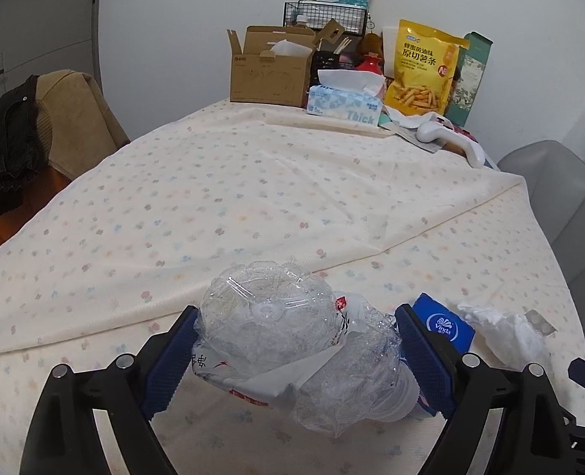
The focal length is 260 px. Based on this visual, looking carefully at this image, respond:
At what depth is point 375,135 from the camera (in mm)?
417

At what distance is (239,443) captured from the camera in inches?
4.10

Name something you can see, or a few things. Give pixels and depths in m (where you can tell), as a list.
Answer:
- pack (445, 326): 0.145 m
- crushed clear plastic bottle (284, 339)

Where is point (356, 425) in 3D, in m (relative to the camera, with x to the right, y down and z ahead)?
(0.036, 0.106, 0.116)

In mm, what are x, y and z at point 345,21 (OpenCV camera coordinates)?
(157, -650, 571)

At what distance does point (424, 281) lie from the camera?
0.20 metres

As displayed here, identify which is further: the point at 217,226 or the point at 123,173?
the point at 123,173

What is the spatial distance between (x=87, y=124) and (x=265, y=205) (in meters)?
0.41

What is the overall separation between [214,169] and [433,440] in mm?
326

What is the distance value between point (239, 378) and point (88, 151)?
19.03 inches

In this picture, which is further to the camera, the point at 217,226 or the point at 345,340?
the point at 217,226

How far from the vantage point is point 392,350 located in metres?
0.10

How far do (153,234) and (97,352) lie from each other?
112 mm

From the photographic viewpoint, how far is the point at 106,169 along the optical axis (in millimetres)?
266

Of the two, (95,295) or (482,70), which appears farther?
(482,70)

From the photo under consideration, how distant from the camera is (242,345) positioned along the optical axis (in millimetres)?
94

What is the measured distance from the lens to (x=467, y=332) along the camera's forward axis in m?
0.14

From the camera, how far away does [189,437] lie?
10.2cm
